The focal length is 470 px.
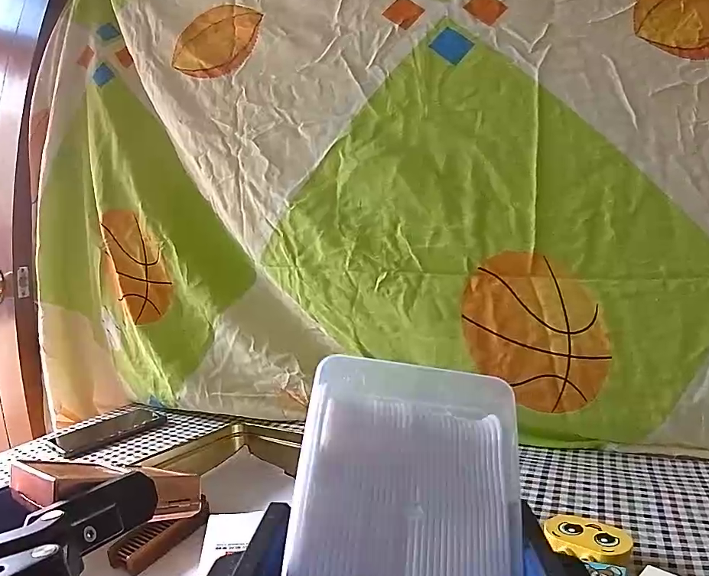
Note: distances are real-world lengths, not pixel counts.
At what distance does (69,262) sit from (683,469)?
875 mm

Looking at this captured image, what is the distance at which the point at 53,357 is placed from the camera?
2.122 feet

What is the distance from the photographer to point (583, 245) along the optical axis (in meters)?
0.415

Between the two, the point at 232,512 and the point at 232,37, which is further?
the point at 232,37

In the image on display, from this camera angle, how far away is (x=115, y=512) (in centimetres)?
12.5

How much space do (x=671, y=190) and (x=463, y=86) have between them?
0.232 metres

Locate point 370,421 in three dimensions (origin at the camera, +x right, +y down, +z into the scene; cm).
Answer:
(0.4, 3.0, 10.5)

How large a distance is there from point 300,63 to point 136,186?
0.901 ft

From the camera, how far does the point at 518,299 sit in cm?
43.9

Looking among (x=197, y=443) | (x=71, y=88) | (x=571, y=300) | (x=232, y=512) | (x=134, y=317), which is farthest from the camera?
(x=71, y=88)

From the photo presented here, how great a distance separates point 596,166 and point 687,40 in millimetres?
208

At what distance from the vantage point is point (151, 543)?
0.255 metres

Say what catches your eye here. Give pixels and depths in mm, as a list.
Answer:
- translucent plastic box [402, 531]: 88 mm

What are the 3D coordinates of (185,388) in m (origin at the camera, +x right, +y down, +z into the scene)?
(-0.223, 0.123, 0.578)

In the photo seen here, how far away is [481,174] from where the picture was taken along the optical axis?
0.447m

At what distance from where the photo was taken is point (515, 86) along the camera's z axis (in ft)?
1.422

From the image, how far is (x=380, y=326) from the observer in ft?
1.625
